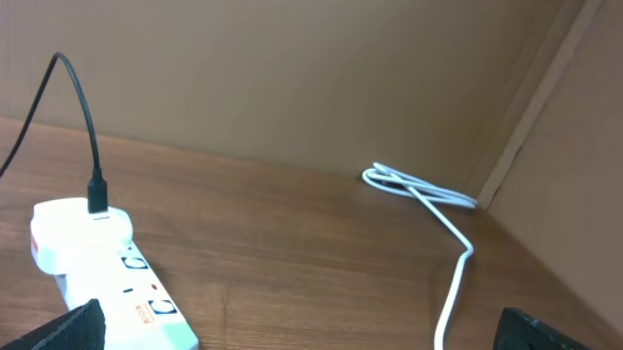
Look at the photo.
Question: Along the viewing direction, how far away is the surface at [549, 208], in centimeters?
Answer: Somewhere near 65.3cm.

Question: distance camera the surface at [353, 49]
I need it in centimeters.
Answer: The depth is 61.7cm.

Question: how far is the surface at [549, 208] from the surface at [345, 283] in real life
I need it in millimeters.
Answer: ~413mm

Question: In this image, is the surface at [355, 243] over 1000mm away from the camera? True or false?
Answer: false

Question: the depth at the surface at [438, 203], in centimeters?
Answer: The depth is 71.5cm.

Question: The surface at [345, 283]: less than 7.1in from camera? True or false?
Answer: false

